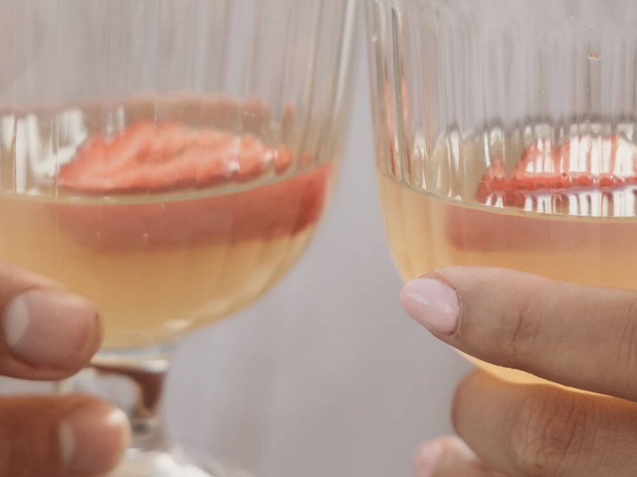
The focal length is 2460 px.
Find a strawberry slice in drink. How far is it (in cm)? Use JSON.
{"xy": [194, 176], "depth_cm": 42.8}
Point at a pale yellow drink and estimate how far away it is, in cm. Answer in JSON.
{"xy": [632, 228], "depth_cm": 39.6}
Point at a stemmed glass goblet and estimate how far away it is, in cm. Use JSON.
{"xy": [135, 111], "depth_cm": 43.3}
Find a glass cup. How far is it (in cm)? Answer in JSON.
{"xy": [616, 92], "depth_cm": 39.8}
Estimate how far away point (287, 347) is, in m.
0.634
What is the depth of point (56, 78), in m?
0.429
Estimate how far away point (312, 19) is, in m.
0.436
